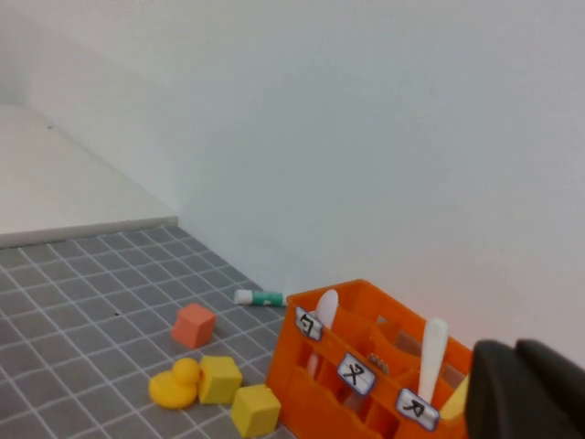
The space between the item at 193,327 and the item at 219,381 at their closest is 6.6cm.
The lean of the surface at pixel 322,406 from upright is 1 deg.
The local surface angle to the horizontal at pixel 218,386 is 87 deg.
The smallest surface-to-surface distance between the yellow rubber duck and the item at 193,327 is 7.8cm.
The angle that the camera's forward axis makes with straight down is 67 deg.
